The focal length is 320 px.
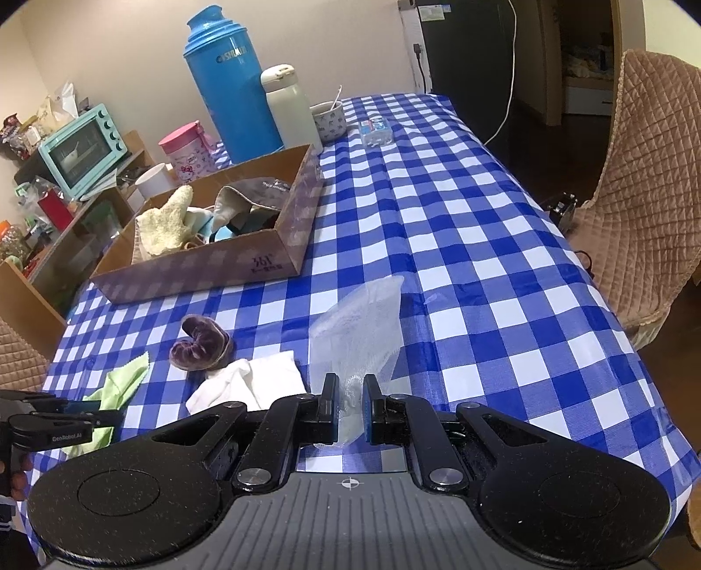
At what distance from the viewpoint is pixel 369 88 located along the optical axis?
1.089 m

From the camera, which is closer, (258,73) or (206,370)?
(206,370)

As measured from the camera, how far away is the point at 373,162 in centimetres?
49.1

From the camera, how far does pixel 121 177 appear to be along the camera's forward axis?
1075 millimetres

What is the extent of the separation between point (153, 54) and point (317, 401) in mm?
1517

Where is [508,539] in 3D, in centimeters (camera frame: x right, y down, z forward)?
(2.5, 3.7, 3.7)

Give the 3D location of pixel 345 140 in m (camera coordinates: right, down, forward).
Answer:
(-0.007, -0.316, 0.582)

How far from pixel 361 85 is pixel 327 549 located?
1.370m

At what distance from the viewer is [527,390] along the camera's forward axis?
8.39 inches

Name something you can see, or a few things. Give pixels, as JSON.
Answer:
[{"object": "clear bag", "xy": [357, 333]}]

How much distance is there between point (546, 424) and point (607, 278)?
639 mm

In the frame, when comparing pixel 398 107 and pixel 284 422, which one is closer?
pixel 284 422

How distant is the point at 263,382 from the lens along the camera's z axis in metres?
0.250

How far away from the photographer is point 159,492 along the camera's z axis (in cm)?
4.6

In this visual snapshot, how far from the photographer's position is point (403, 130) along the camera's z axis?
556 millimetres

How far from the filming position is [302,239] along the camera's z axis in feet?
1.207

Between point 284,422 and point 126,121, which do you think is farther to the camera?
point 126,121

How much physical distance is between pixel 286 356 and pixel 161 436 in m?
0.204
